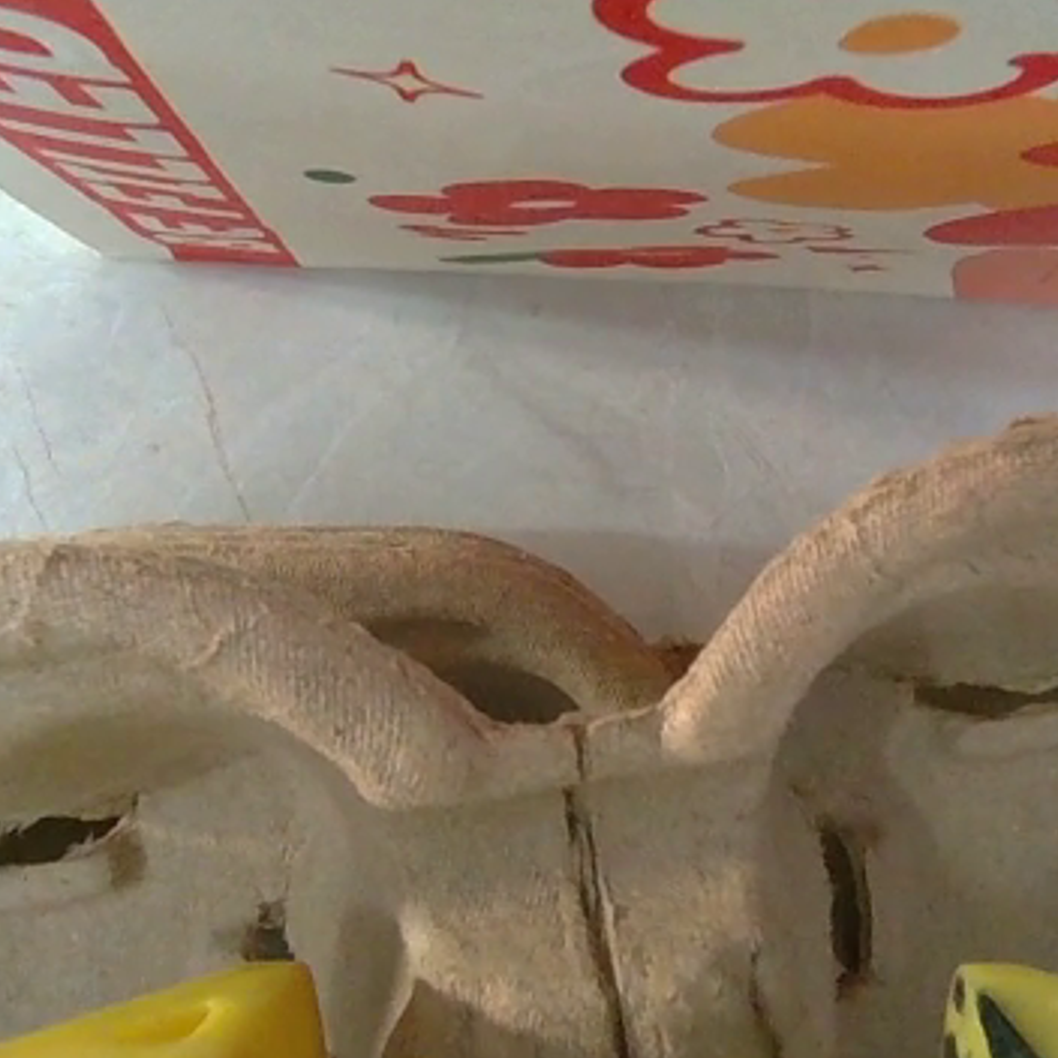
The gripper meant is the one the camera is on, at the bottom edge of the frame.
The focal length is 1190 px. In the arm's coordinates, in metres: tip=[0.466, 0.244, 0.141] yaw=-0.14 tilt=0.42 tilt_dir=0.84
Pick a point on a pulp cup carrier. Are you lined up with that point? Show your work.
Pulp cup carrier: pixel (575, 764)
Where the gripper would land: (636, 1029)
Gap right in the image ≈ -0.004 m
Gap up in the image ≈ 0.023 m
Image right, in the arm's axes = (cos(yaw), sin(yaw)) = (cos(-0.14), sin(-0.14)) = (0.990, -0.140)
Image up, in the arm's axes = (-sin(yaw), cos(yaw)) = (0.140, 0.990)
Move = gap right × image right + gap up × image up = -0.004 × (0.990, -0.140) + 0.023 × (0.140, 0.990) = (-0.001, 0.023) m
New position = tip + move = (0.466, 0.244) + (-0.001, 0.023) = (0.465, 0.267) m
Length of the move = √((-0.001)² + 0.023²) = 0.023 m
Lined up (within 0.02 m)? 0.023 ≥ 0.02, so no
